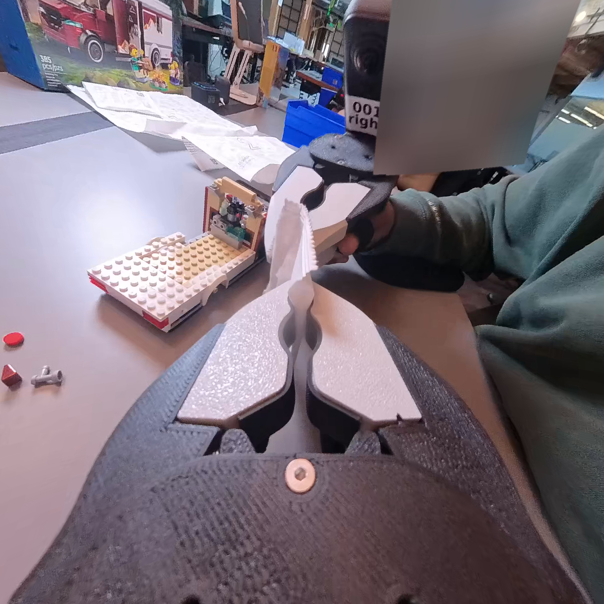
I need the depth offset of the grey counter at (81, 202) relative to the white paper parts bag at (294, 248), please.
About 5.0 in.
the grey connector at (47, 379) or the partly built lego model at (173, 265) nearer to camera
Looks like the grey connector.
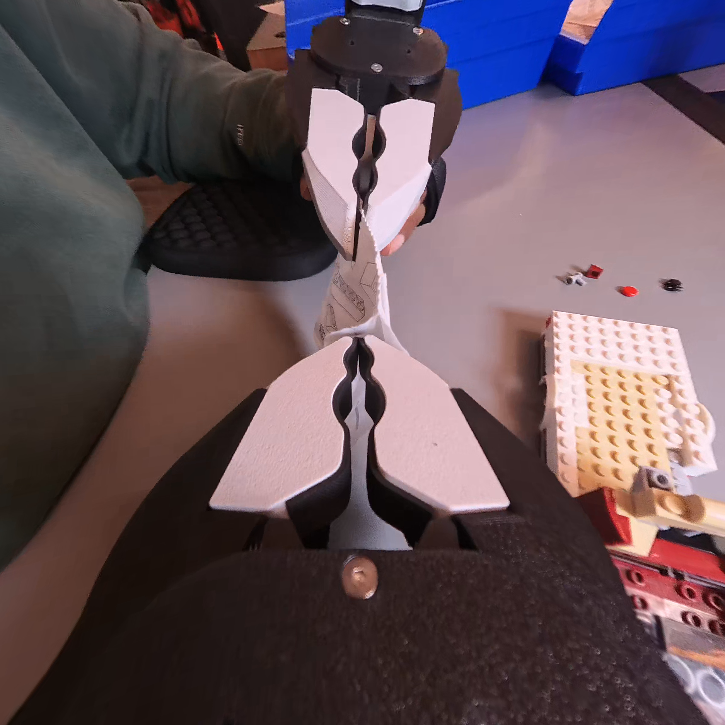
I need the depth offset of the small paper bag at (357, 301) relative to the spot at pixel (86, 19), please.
About -3.7 in.
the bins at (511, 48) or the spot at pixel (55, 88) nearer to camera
Looks like the spot at pixel (55, 88).
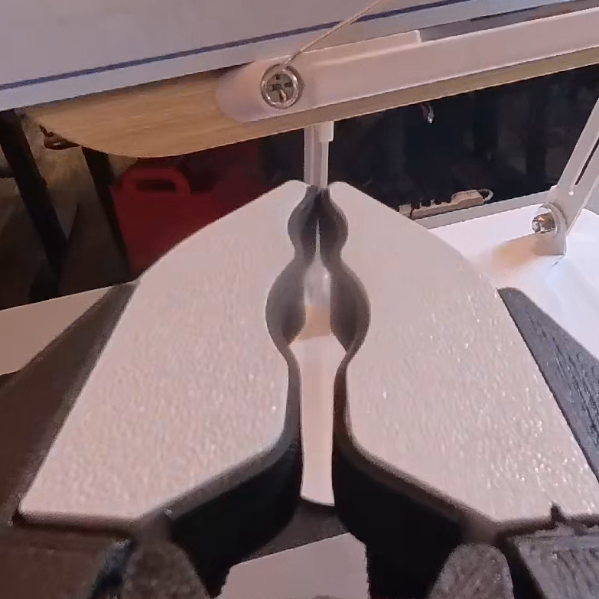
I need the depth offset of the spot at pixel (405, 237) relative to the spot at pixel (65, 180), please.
About -89.6 in.
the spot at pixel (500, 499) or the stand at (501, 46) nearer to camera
Looks like the spot at pixel (500, 499).
